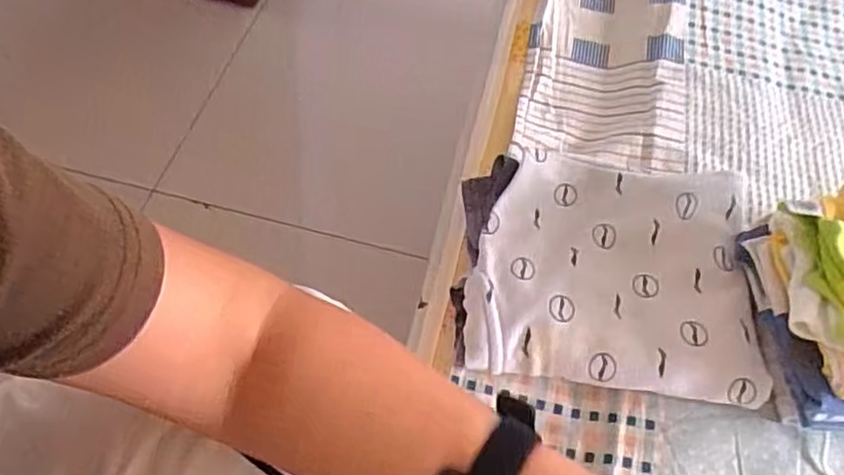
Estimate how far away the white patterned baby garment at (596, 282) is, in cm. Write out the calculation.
Edge pixels: (462, 288), (748, 288)
Physical size ~ 20.4 cm
Size in the image = 748 - 462 = 286 px
Focal length ~ 670 px
Depth = focal length * physical size / size in the image = 670 * 20.4 / 286 = 47.8 cm
